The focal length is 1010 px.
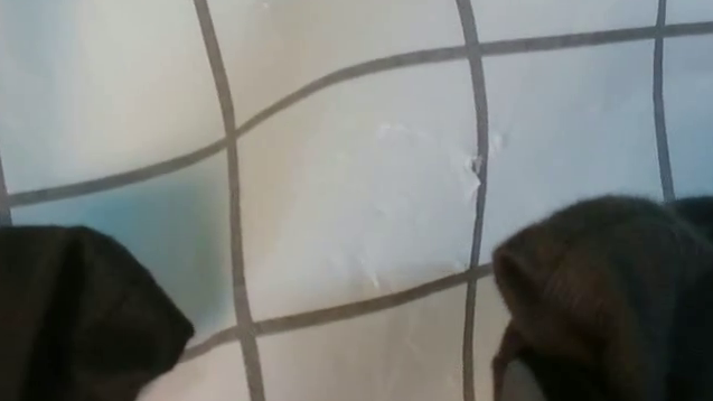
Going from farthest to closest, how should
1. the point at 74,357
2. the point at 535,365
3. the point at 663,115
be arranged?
1. the point at 663,115
2. the point at 74,357
3. the point at 535,365

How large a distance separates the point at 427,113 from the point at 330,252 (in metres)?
0.028

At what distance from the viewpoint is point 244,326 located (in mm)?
154

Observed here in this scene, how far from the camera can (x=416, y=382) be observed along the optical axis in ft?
0.568

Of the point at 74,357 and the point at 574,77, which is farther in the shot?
the point at 574,77

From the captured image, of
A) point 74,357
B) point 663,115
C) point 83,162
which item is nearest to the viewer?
point 74,357

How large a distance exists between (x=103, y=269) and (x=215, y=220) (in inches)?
1.15

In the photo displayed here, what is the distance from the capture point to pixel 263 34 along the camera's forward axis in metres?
0.176

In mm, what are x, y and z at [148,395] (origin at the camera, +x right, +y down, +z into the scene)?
(-32, 30, 155)

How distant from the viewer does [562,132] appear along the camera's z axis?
0.182 metres

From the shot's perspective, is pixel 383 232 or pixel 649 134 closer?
pixel 383 232

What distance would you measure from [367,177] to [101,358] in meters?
0.050

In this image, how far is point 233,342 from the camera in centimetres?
15.4

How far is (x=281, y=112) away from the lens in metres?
0.166

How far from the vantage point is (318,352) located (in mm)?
159

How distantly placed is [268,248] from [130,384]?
30mm

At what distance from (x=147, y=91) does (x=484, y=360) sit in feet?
0.247

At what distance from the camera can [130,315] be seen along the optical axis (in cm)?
14.5

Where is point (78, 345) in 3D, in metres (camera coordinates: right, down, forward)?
(-0.041, 0.022, 0.148)

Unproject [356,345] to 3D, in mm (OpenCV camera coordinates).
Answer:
(0, 23, 163)

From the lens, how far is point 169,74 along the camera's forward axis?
17.6 cm

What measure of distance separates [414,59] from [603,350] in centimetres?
6.9
